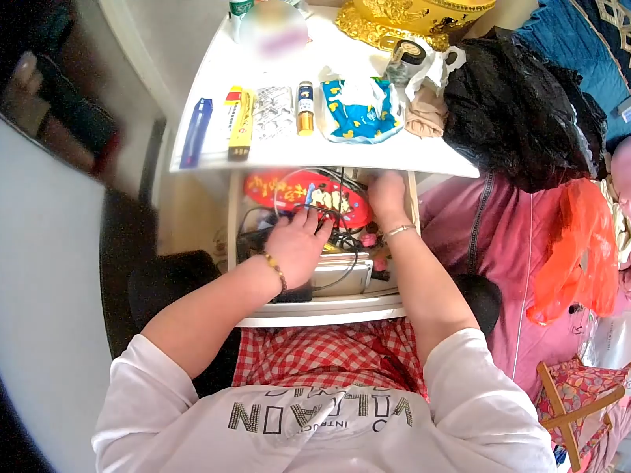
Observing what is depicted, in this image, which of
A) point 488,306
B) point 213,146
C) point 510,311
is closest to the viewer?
point 213,146

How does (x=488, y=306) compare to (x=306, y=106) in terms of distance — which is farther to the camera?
(x=488, y=306)

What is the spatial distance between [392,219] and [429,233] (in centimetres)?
22.4

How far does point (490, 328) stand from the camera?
367 mm

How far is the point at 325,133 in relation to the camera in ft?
0.92

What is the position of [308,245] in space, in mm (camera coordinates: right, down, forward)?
(-9, 12, 337)

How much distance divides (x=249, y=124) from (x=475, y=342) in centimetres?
38.3

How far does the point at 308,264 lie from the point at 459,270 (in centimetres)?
33.9

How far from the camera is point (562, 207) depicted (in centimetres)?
28.1

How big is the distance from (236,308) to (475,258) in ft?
1.43

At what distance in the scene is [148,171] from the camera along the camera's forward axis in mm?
643

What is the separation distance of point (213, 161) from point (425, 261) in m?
0.32

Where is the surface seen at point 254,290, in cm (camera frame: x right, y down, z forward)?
(-7.2, 6.3, 27.6)

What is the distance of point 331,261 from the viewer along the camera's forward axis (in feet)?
1.38

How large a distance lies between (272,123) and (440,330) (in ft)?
1.14

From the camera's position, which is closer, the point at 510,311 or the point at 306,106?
the point at 306,106

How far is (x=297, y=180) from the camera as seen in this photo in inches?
17.31

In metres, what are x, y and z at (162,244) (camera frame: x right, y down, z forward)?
(-0.503, 0.023, 0.681)

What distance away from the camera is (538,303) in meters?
0.23

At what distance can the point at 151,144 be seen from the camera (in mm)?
654

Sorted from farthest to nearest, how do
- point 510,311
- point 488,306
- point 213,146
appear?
1. point 488,306
2. point 510,311
3. point 213,146

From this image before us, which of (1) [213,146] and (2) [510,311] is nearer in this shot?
(1) [213,146]

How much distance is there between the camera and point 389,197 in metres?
0.39
